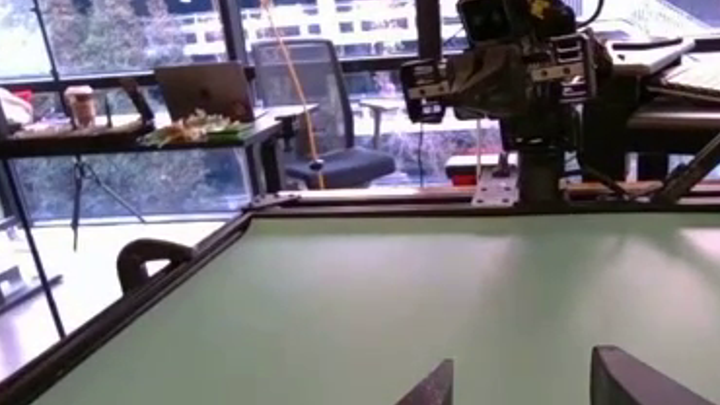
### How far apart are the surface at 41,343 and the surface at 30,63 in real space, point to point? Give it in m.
~1.721 m

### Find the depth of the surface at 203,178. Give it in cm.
It's about 355.1 cm away.

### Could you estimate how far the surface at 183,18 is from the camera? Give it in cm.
Roughly 352.8 cm.

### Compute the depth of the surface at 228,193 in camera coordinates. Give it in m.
Approximately 3.543 m.

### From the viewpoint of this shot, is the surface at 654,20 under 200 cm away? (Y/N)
N.

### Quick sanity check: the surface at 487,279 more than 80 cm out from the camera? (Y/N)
N.

